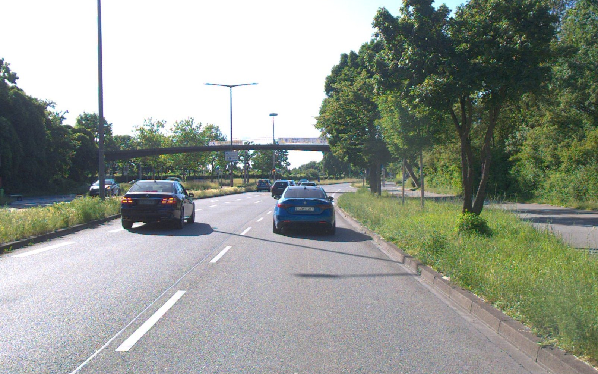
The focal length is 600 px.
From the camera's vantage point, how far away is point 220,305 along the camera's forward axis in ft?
25.2

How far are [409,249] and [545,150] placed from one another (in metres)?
22.3

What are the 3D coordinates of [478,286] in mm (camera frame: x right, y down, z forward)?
(2390, 1267, 8014)

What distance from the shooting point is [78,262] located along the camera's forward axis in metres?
11.4

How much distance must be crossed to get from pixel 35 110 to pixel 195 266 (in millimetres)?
53700

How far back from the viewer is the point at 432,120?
82.3 ft

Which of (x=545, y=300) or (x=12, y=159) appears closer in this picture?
(x=545, y=300)

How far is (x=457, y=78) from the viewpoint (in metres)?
12.5

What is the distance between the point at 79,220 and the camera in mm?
18811

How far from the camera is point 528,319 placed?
6151 mm

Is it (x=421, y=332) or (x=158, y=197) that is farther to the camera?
(x=158, y=197)

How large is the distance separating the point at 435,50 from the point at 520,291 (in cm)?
798

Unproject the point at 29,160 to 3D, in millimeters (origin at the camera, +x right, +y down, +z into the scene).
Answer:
(-25776, -2428, 57750)

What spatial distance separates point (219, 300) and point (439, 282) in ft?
11.4

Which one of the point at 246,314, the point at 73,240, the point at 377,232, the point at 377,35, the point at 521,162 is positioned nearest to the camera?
the point at 246,314

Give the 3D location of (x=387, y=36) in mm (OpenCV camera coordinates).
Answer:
(1896, -3073, 12866)

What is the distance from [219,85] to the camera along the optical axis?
2746 inches

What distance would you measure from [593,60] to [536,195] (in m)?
7.22

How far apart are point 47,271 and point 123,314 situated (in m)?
3.85

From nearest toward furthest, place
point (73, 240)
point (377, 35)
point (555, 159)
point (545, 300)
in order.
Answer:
point (545, 300)
point (377, 35)
point (73, 240)
point (555, 159)

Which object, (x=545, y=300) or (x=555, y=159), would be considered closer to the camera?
(x=545, y=300)

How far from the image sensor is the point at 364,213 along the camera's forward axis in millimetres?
22062

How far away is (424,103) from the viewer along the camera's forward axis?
1432 cm
